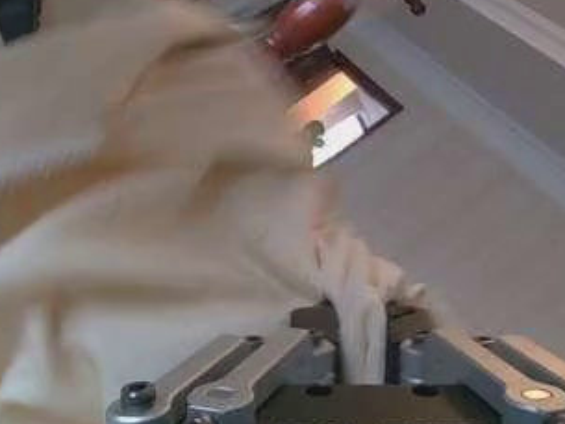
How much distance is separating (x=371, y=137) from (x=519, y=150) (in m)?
1.06

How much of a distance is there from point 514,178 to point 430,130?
2.395 feet

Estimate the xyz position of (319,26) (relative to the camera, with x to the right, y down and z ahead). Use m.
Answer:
(0.057, -0.281, 1.077)

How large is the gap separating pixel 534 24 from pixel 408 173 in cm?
142.0

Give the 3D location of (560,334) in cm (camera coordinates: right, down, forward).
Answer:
(146.7, 64.2, 379.5)

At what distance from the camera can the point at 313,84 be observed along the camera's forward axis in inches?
222.55

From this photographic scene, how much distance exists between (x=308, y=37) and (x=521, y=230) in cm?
344.5

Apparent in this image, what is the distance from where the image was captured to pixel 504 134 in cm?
459.8

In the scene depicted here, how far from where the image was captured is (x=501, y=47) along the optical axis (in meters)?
3.95

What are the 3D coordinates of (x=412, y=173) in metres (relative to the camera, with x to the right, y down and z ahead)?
(0.865, -0.262, 4.769)

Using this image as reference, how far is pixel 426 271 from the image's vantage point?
166.77 inches

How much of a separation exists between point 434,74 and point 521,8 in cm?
141.9

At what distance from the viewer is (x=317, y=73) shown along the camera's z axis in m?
5.68

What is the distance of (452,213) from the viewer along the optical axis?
4.47m

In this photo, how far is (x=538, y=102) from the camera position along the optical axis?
4.03m

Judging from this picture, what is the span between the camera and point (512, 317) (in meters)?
3.96

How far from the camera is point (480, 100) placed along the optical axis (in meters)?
4.82
